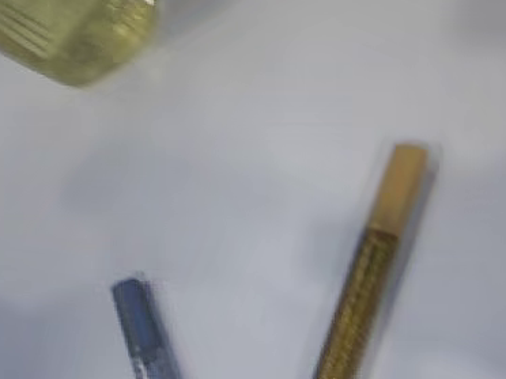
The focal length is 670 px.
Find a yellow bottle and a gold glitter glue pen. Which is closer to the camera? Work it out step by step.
Yellow bottle: at (72, 26), depth ≈ 27.5 cm
Gold glitter glue pen: at (399, 196), depth ≈ 23.3 cm
Depths: 23.3 < 27.5
Closer to the camera: gold glitter glue pen
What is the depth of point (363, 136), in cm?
25.2
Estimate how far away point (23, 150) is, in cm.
33.0
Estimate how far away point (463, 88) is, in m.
0.24
